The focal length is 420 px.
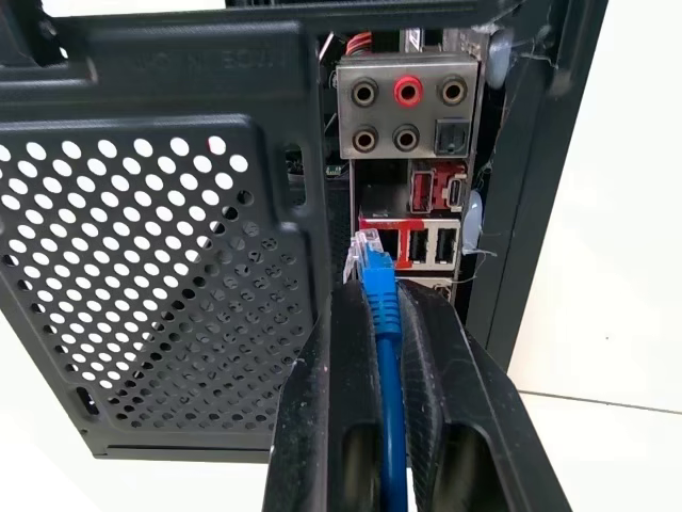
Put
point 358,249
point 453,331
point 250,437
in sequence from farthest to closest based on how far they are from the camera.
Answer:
point 250,437 → point 358,249 → point 453,331

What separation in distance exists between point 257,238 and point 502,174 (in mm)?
77

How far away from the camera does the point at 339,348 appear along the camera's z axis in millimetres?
69

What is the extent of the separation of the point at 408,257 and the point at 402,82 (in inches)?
2.19

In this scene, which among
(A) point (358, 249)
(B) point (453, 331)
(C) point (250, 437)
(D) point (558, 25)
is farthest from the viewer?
(C) point (250, 437)

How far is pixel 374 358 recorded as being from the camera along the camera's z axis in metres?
0.07

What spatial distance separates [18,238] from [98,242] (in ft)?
0.09

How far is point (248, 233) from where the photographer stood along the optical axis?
0.13 m

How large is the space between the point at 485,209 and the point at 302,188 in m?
0.06

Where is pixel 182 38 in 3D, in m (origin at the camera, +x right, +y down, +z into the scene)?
(-0.038, -0.054, 0.102)

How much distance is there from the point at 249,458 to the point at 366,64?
0.18 m

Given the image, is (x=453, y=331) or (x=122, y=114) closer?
(x=453, y=331)

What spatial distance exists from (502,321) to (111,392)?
0.527 ft

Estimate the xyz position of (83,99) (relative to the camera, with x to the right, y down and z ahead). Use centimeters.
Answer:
(-6.7, -4.2, 11.1)

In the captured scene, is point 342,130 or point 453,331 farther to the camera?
point 342,130

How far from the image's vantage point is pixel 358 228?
0.440 feet

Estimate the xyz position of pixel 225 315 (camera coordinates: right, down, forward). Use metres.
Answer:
(-0.040, 0.022, 0.154)

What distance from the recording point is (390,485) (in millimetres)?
64

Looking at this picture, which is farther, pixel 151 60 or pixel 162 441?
pixel 162 441

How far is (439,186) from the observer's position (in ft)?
0.42

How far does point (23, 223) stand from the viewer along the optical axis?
0.13 metres

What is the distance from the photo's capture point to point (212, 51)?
10.4cm

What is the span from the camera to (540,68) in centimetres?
10.5
